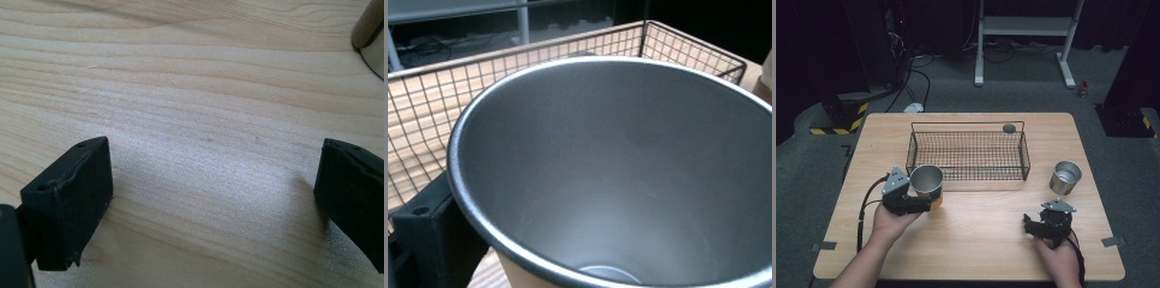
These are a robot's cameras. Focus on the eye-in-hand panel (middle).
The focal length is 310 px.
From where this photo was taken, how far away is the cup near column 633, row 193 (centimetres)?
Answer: Roughly 11.9 cm from the viewpoint.
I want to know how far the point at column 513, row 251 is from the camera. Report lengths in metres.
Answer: Around 0.046 m.
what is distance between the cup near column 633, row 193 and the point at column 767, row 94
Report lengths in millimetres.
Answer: Straight line: 358 mm.
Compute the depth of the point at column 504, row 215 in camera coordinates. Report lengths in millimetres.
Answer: 86 mm or so.
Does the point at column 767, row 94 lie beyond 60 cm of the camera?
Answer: No.
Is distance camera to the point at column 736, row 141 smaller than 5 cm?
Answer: No.
